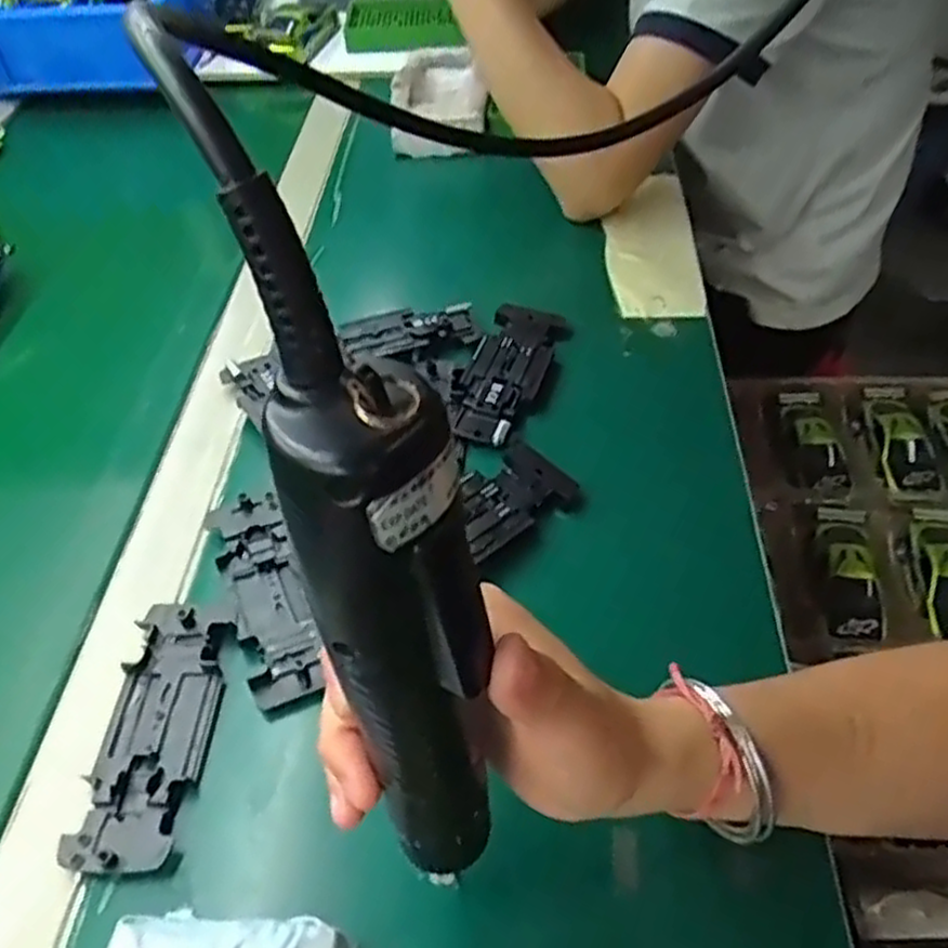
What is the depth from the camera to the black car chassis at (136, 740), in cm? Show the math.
Edges: (202, 609), (104, 876)
Real size across the view ≈ 12.9 cm
Size in the image = √((202 − 104)² + (876 − 609)²) = 284 px
Focal length ≈ 820 px
Depth = focal length × real size ÷ size in the image = 820 × 12.9 ÷ 284 = 37.2 cm
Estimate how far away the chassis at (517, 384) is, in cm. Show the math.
Edges: (553, 314), (461, 440)
Real size across the view ≈ 9.9 cm
Size in the image = √((553 − 461)² + (440 − 314)²) = 156 px
Depth = focal length × real size ÷ size in the image = 820 × 9.9 ÷ 156 = 52.0 cm
